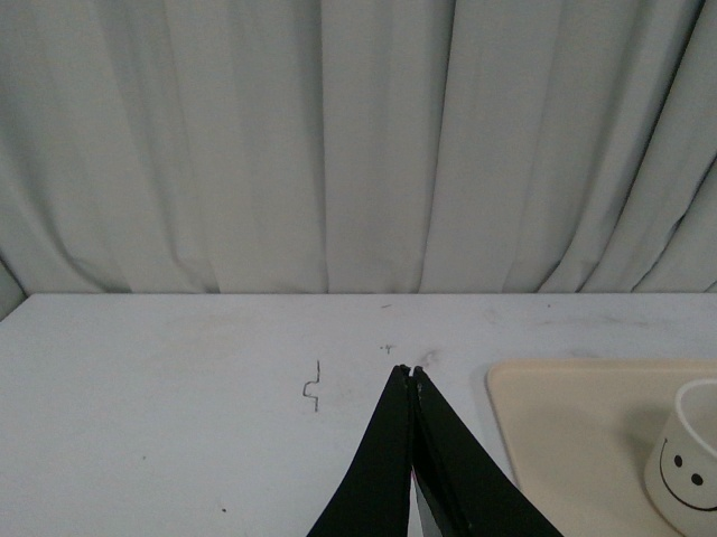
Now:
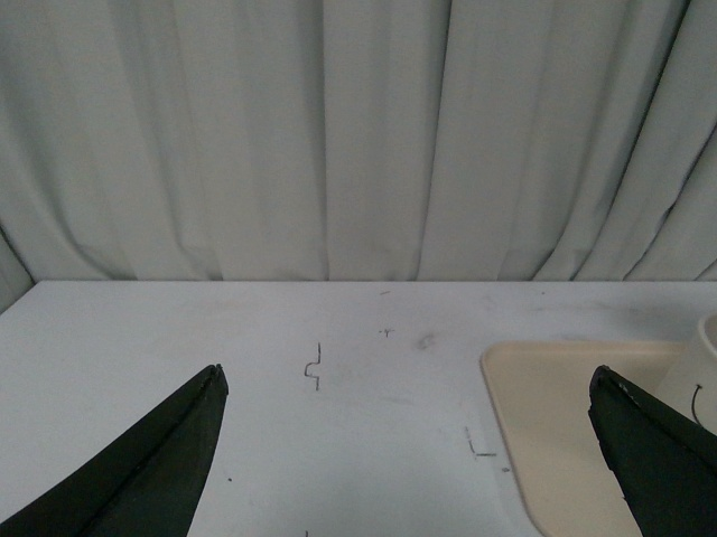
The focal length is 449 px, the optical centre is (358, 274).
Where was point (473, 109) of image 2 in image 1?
[477, 118]
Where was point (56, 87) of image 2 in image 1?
[45, 97]
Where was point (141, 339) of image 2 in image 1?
[134, 356]
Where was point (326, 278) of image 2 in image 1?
[326, 290]
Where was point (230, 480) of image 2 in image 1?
[224, 511]
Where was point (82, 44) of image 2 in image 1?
[71, 53]
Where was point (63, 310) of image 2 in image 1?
[54, 325]
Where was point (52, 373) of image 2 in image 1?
[41, 393]
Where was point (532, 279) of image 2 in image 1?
[538, 291]
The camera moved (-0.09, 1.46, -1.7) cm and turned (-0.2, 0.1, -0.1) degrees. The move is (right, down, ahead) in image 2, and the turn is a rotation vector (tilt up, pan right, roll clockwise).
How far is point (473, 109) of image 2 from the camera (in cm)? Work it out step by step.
Match in image 1: (477, 118)
Lens distortion: small
With the camera's turn undone = (477, 118) rotated by (0.2, -0.1, 0.1) degrees = (477, 117)
Disparity in y = 117 - 109 = 8 px, too small to triangulate
Estimated depth ≈ 46.2 cm
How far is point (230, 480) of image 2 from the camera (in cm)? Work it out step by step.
Match in image 1: (224, 511)
Lens distortion: small
With the camera's turn undone = (224, 511) rotated by (0.2, -0.1, 0.1) degrees = (223, 509)
Disparity in y = 509 - 480 = 29 px
Pixels from centre = 509 - 274 = 235 px
Depth = (focal length × move down - pixels from centre × move ahead) / disparity = (449 × 1.46 - 235 × (-1.7)) / 29 = (655.54 - (-399.5)) / 29 = 1055.04 / 29 = 36.4 cm
